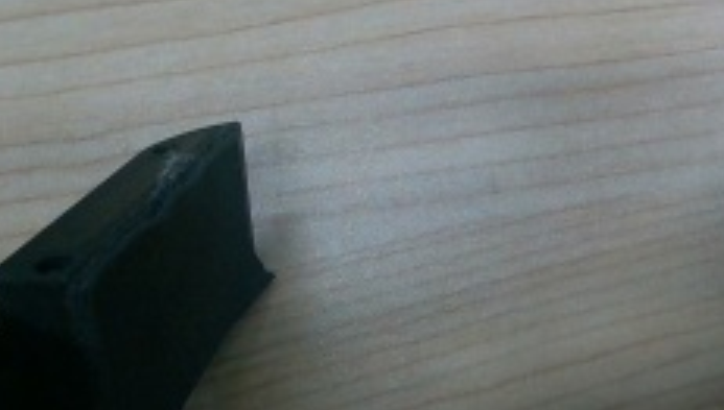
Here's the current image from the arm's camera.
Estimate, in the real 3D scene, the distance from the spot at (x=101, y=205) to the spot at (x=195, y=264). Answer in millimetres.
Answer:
11 mm
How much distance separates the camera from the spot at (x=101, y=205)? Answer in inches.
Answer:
2.9 in
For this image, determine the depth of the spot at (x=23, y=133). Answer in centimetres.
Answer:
11.6 cm
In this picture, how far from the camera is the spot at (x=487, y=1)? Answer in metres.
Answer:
0.113 m
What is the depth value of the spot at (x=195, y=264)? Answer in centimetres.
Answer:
7.8 cm
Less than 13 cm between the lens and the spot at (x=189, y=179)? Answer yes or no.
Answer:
yes
